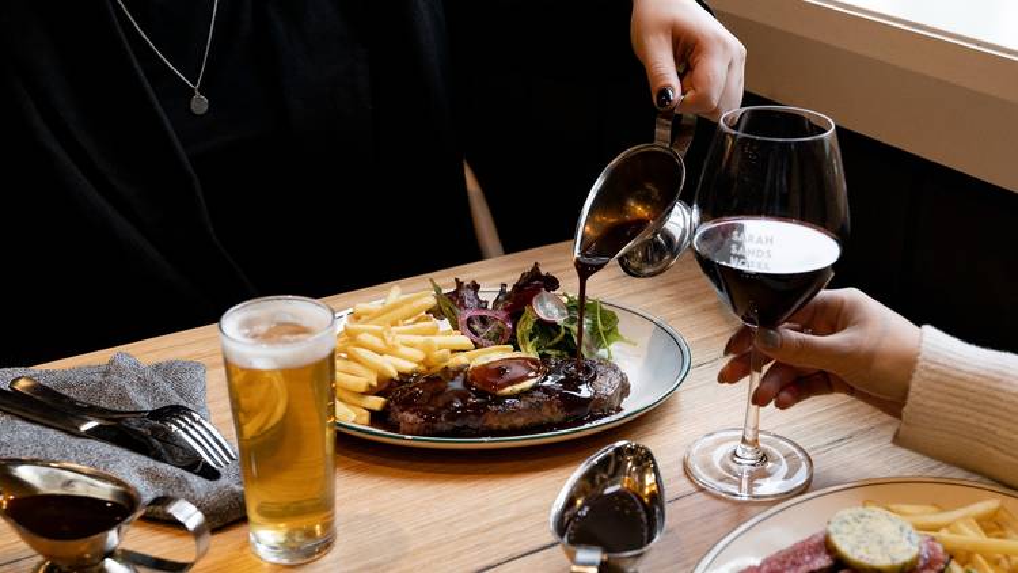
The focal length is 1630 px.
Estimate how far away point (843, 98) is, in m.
1.508
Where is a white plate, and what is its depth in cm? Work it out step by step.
Position in the image: (635, 360)
Endpoints: (340, 431), (687, 352)
Apparent size = √((687 - 340)² + (431 - 352)²) = 356 px
Real size ≈ 25.4 cm
Distance from the camera = focal length · real size / apparent size = 1630 · 25.4 / 356 = 116.3 cm
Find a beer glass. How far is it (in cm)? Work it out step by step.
Position in the image: (284, 421)
Endpoints: (276, 296), (295, 562)
Apparent size = √((295 - 276)² + (562 - 296)²) = 267 px
Real size ≈ 15.3 cm
Distance from the camera = focal length · real size / apparent size = 1630 · 15.3 / 267 = 93.4 cm
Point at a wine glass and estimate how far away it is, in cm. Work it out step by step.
Position in the image: (764, 266)
Endpoints: (745, 497), (781, 106)
Apparent size = √((781 - 745)² + (497 - 106)²) = 393 px
Real size ≈ 23.3 cm
Distance from the camera = focal length · real size / apparent size = 1630 · 23.3 / 393 = 96.6 cm
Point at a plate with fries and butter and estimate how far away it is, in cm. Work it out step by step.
Position in the image: (498, 365)
Endpoints: (335, 371), (688, 360)
Apparent size = √((688 - 335)² + (371 - 360)²) = 353 px
Real size ≈ 23.8 cm
Distance from the camera = focal length · real size / apparent size = 1630 · 23.8 / 353 = 109.9 cm
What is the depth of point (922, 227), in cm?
145.3
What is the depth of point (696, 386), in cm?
114.0
